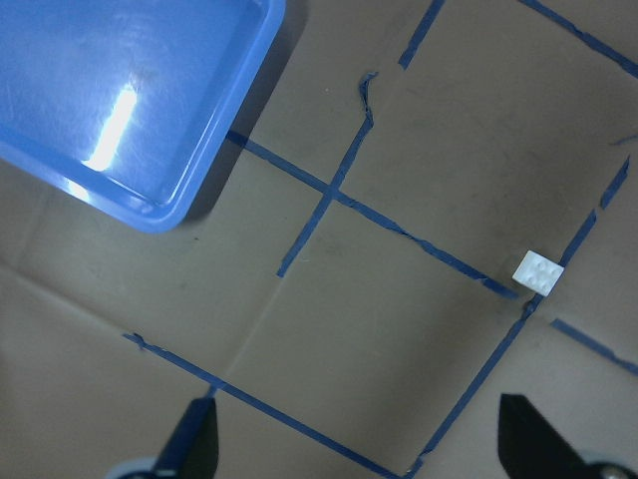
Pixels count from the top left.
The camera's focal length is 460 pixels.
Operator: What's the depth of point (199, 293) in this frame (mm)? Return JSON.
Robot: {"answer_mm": 484}
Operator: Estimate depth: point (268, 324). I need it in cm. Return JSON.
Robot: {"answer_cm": 48.8}
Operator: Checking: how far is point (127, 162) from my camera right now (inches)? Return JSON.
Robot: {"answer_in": 18.1}
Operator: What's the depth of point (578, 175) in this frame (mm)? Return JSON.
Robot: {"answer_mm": 451}
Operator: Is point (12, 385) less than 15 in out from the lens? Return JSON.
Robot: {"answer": false}
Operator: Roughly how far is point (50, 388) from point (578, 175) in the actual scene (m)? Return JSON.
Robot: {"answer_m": 0.598}
